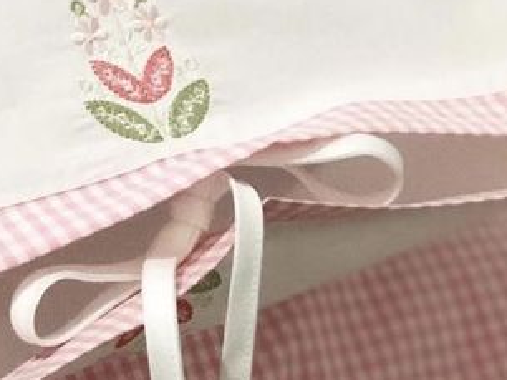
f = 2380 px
A grasp on the green embroidered leaf at (123, 120) requires a jaw opening of about 10 mm.
The distance from the embroidered flower motif at (133, 62) to the green embroidered leaf at (123, 120) is 22 mm.
The distance between the lens and the green embroidered leaf at (123, 120) is 806 mm.
The span of the green embroidered leaf at (123, 120) along its longest direction is 28 mm.
The scene depth at the embroidered flower motif at (133, 62) is 815 mm.
